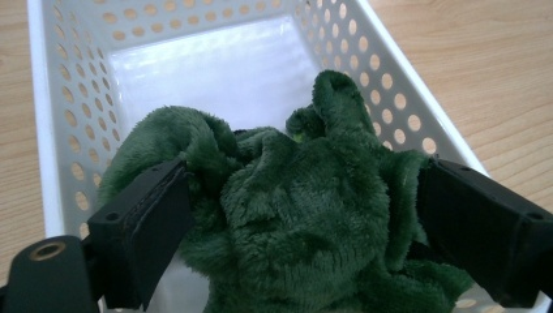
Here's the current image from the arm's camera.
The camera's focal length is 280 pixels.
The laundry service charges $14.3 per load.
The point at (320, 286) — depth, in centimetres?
9
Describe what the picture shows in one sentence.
A dark green, fuzzy piece of fabric lies between black gripper fingers in a white perforated basket on a wooden surface.
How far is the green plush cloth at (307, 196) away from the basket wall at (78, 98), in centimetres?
13
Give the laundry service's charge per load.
The laundry service charges $14.3 per load.
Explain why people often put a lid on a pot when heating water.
A lid traps heat and steam, so the water boils faster.
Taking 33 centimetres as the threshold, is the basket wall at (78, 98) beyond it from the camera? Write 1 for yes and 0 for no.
0
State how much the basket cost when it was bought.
Can't tell from the photo.
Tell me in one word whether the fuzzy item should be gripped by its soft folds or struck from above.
Gripped
